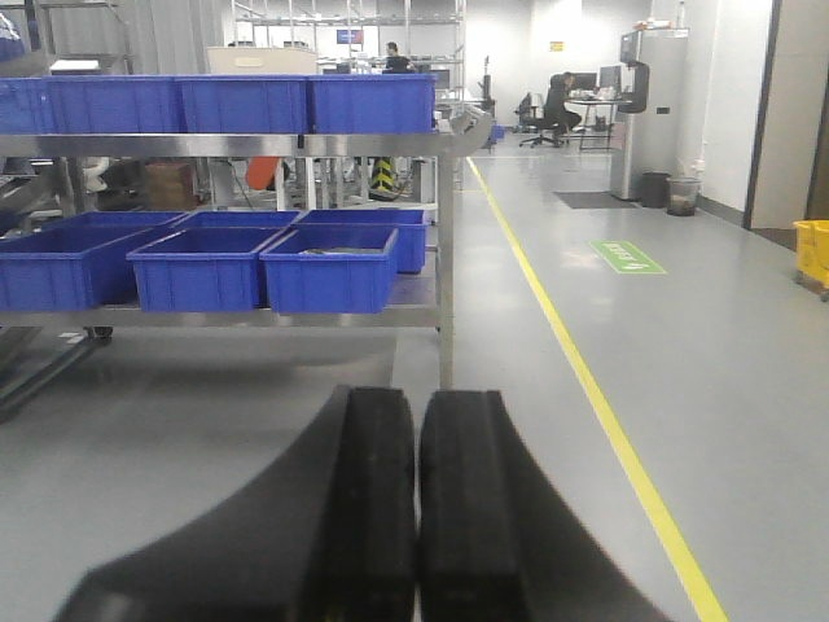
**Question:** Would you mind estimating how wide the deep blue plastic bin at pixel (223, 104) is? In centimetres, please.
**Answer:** 15

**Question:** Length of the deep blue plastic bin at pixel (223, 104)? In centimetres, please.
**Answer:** 34

